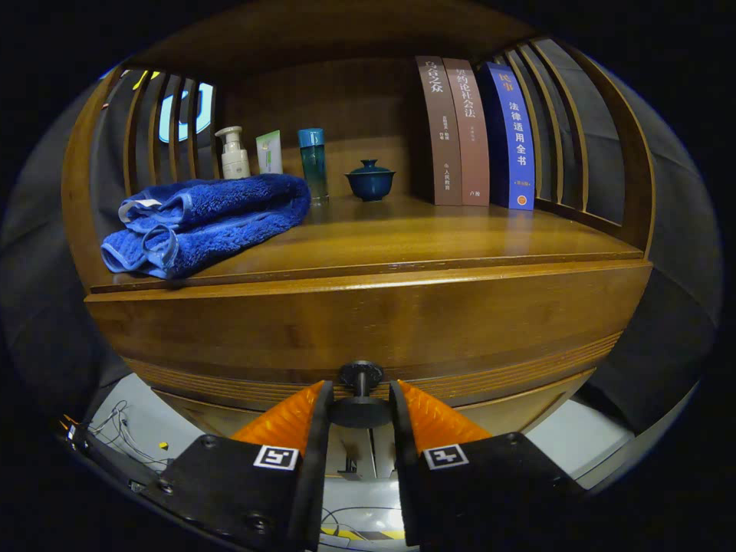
### Where in the image can you see the small tube?
x=269, y=152

### I'm trying to tell which is farther from the camera, pixel x=166, y=263 or the dark lidded cup.
The dark lidded cup.

### Find a pump bottle. Give the pixel, then the depth in cm.
x=233, y=153, 30.9 centimetres

